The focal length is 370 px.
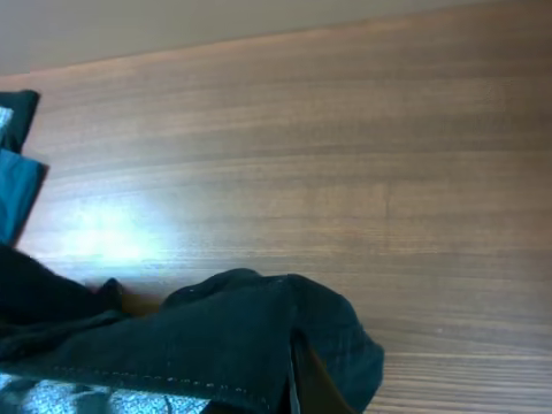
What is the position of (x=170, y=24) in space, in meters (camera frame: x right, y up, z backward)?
(-0.174, 0.303, -0.619)

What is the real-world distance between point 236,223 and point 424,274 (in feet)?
0.86

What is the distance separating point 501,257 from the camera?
449 millimetres

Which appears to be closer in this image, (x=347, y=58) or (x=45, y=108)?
(x=347, y=58)

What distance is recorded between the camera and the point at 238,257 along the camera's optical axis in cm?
52.2

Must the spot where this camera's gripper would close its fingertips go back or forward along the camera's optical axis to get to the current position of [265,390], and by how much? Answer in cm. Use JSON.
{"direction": "back", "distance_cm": 3.0}

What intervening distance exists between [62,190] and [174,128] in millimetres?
214

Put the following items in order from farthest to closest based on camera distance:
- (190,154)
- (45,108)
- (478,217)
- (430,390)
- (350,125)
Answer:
(45,108) → (190,154) → (350,125) → (478,217) → (430,390)

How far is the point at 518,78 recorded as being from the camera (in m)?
0.52

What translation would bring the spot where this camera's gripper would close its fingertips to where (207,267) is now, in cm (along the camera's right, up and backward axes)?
(-9.8, -5.0, -43.4)

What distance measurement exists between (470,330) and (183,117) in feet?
1.70

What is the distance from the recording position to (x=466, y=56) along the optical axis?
0.54 meters

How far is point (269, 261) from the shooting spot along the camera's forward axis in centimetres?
51.1

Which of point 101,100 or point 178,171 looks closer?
point 178,171

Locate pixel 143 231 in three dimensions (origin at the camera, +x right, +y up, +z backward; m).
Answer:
(-0.201, -0.037, -0.568)

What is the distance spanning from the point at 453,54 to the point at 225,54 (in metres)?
0.36

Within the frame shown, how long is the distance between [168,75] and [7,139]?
31.6 centimetres

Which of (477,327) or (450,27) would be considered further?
(450,27)

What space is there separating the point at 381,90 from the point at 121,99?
0.44 meters

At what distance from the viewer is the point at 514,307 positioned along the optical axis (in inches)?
16.89

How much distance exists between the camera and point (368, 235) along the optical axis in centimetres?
49.3

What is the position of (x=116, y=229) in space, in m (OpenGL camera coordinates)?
(-0.245, -0.035, -0.580)

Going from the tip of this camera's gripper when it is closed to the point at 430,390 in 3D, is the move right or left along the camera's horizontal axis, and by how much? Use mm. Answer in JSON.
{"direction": "right", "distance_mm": 176}

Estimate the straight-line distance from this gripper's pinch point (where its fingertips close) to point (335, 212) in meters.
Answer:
0.43

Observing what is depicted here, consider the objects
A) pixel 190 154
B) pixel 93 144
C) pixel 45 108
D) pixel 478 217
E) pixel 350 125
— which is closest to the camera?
pixel 478 217

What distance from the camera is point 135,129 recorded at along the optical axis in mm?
633

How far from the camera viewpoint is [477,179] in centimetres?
48.4
